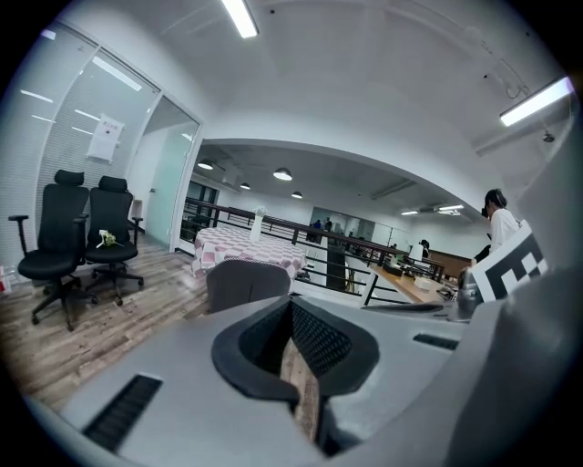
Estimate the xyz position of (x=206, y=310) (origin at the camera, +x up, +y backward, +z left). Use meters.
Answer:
(-0.770, -1.100, 0.816)

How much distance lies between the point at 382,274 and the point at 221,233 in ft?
5.370

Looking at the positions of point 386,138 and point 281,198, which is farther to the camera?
point 281,198

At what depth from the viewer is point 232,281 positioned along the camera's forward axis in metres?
0.561

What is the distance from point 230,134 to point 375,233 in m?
7.203

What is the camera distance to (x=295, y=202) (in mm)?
6606

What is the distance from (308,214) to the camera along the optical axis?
6.545 metres

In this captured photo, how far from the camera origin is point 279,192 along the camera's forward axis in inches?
263.84

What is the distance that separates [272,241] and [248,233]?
0.297m

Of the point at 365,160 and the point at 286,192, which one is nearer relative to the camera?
the point at 365,160

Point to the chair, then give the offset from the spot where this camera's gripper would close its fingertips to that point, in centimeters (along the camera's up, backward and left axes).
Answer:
[246, 285], offset (-19.1, -47.3, 20.8)

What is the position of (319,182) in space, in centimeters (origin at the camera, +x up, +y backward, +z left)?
(233.2, -637.0, -137.8)

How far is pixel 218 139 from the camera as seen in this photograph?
198.3 cm

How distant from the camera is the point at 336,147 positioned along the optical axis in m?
1.703

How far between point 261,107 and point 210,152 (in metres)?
3.959

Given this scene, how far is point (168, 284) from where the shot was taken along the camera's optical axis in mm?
1232

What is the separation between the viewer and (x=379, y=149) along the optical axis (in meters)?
1.606

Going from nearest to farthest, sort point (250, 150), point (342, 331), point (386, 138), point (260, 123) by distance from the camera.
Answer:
point (342, 331) → point (386, 138) → point (260, 123) → point (250, 150)
